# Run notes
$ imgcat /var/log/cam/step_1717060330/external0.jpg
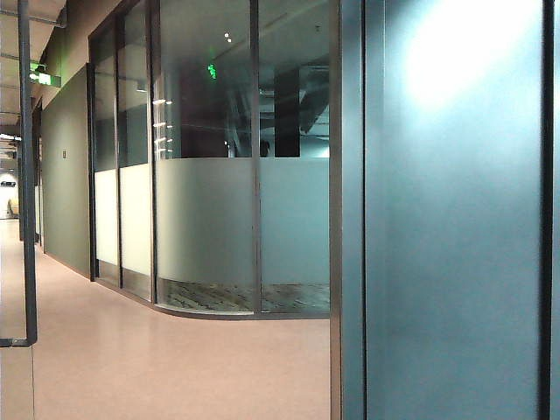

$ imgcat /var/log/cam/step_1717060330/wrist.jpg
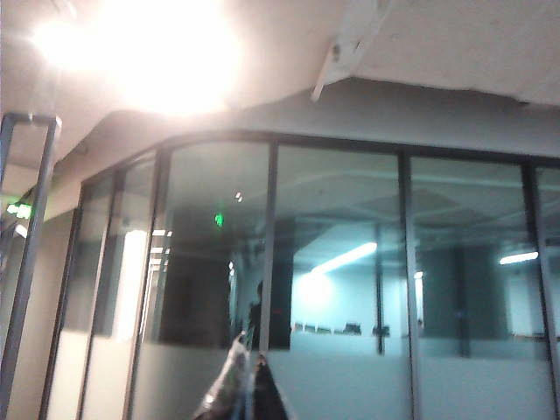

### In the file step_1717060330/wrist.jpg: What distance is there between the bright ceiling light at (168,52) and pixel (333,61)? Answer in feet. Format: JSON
{"answer_ft": 2.5}

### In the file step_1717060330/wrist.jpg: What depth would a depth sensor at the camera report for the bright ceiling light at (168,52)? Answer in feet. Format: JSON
{"answer_ft": 5.9}

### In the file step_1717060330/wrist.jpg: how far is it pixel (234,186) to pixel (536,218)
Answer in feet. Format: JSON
{"answer_ft": 6.9}

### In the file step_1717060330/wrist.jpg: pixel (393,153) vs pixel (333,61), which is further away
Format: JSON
{"answer": "pixel (393,153)"}

